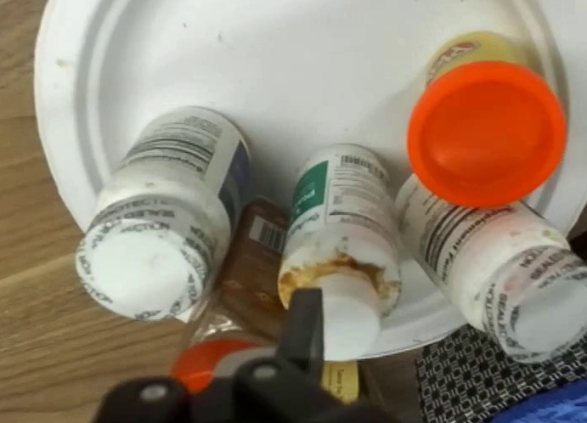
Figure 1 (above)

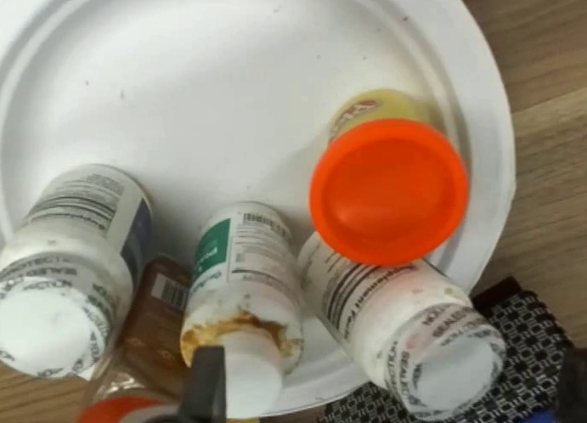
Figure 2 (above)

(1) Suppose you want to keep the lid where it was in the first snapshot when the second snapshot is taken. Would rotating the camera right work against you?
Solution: yes
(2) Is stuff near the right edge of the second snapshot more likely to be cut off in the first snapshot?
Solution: yes
